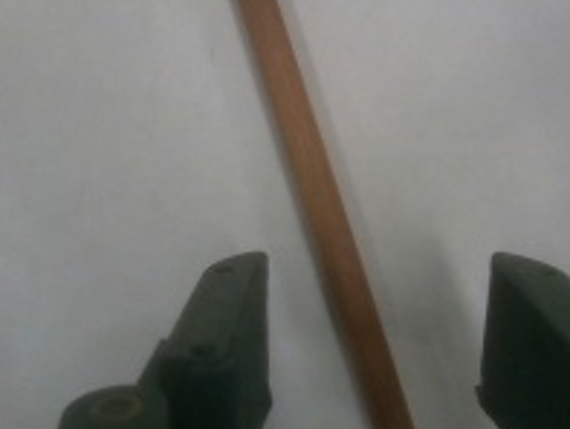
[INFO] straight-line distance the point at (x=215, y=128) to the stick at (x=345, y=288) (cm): 3.9
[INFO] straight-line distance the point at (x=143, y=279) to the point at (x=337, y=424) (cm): 4.8
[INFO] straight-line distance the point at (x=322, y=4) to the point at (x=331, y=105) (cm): 1.9
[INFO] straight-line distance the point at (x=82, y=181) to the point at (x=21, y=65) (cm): 2.4
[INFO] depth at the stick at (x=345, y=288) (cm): 12.1
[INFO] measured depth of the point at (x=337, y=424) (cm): 12.2
